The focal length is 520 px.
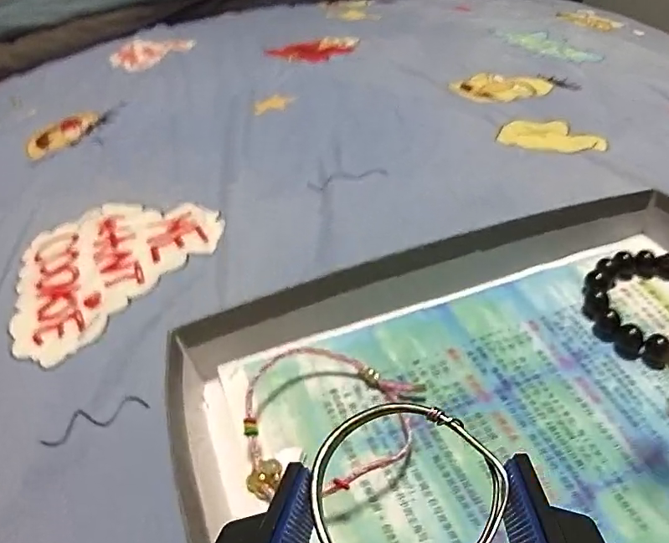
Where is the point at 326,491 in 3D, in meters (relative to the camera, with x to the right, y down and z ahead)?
(-0.005, 0.083, 0.183)

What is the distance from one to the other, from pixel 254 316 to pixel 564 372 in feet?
0.474

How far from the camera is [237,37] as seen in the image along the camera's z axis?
78.0 cm

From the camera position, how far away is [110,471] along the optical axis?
0.649ft

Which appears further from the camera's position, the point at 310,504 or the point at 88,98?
the point at 88,98

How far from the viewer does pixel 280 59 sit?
641 mm

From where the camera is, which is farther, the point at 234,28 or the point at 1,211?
the point at 234,28

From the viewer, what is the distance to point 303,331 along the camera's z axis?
244 mm

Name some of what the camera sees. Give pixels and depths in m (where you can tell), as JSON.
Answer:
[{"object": "grey tray", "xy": [185, 431], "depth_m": 0.190}, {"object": "pink cord bracelet", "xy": [311, 372]}, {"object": "black bead bracelet", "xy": [641, 305]}]

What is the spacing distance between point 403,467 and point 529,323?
0.102 metres

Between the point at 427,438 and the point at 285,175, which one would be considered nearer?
the point at 427,438

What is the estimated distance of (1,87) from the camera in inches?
29.13

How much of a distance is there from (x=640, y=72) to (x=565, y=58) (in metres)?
0.109

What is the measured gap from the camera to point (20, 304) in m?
0.290

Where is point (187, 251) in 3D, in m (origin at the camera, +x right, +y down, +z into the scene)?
(-0.093, -0.014, 0.316)

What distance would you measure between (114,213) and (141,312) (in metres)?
0.124

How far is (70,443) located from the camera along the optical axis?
0.209 metres

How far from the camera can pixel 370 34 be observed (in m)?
0.728
